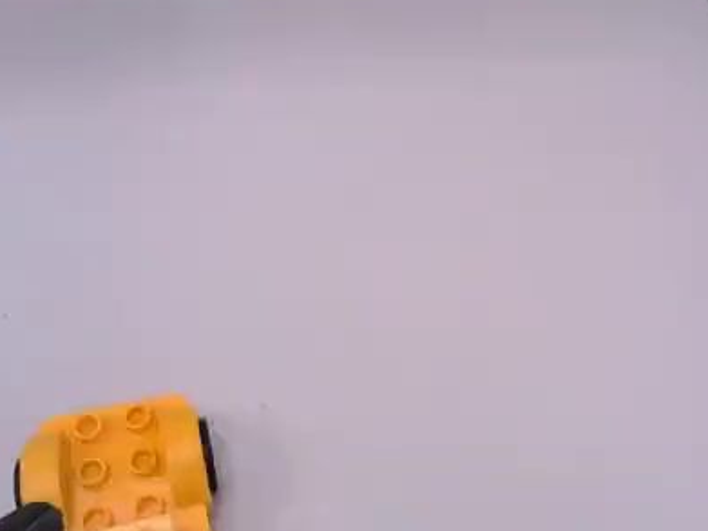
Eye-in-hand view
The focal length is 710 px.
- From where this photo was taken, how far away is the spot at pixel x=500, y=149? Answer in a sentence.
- The image puts the spot at pixel x=500, y=149 at a depth of 0.373 meters.
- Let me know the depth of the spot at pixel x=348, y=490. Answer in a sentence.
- The estimated depth of the spot at pixel x=348, y=490 from the camera is 0.263 meters.
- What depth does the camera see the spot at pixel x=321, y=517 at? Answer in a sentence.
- The spot at pixel x=321, y=517 is at a depth of 0.256 meters.
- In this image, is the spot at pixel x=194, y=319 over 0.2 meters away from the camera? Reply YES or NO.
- YES
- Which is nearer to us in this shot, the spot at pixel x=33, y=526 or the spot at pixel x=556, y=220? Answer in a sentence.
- Weighing the spot at pixel x=33, y=526 against the spot at pixel x=556, y=220 for camera distance, the nearer is the spot at pixel x=33, y=526.
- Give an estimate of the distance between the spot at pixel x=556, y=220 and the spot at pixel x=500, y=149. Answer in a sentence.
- The spot at pixel x=556, y=220 and the spot at pixel x=500, y=149 are 0.051 meters apart.
